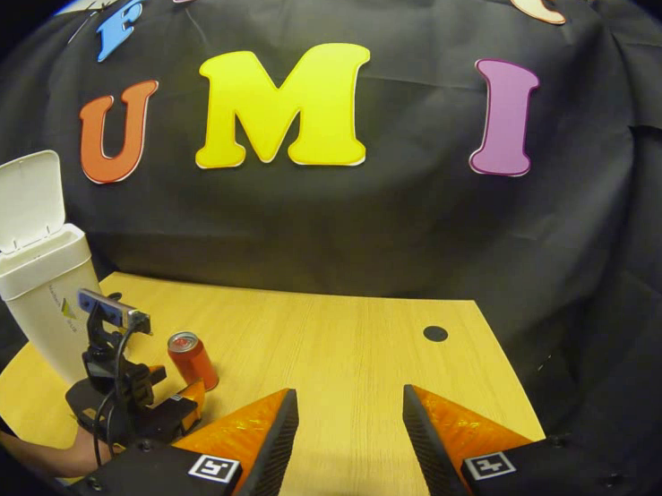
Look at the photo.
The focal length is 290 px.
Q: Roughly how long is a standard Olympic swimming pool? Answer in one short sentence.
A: An Olympic swimming pool is 50 metres long.
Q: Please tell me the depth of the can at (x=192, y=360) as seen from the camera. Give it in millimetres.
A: ~374 millimeters
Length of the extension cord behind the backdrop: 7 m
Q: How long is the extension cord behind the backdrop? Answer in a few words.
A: 7 m
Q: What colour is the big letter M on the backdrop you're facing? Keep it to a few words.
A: Bright yellow
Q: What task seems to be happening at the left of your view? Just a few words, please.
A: Gripping or moving a can
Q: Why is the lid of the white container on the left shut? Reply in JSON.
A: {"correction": "The lid of the white container is open, not shut."}
